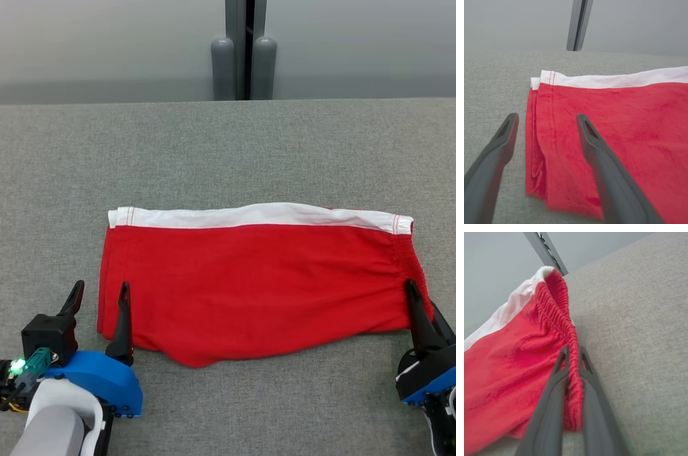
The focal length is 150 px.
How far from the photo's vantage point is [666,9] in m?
0.56

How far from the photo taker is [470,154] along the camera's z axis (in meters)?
0.12

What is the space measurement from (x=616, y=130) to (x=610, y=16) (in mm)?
537

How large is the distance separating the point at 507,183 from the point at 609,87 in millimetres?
156

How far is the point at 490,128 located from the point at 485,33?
1.660 ft

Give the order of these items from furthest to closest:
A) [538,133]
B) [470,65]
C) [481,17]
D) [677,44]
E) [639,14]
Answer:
[677,44]
[639,14]
[481,17]
[470,65]
[538,133]

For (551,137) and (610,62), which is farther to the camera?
(610,62)

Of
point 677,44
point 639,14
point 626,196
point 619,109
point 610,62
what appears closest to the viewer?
point 626,196

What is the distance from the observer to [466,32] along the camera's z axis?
465 millimetres

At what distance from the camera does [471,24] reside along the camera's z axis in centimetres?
45.1

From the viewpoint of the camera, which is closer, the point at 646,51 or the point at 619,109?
the point at 619,109

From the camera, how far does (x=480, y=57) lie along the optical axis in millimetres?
248

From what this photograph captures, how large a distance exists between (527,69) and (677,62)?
29.4 centimetres

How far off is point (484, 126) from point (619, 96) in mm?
156

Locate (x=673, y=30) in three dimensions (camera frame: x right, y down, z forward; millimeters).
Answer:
(376, -318, 624)

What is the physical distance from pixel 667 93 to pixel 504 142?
19.8 cm

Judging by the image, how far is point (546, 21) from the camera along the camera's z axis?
0.51 meters

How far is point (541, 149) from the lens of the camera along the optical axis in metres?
0.13

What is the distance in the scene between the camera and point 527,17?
1.590 feet

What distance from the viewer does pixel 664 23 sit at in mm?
598

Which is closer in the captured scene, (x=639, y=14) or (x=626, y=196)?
(x=626, y=196)

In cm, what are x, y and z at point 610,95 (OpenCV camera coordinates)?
(4.1, -2.1, 19.3)

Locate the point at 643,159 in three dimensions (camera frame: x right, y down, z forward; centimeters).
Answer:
(5.8, 4.1, 14.2)
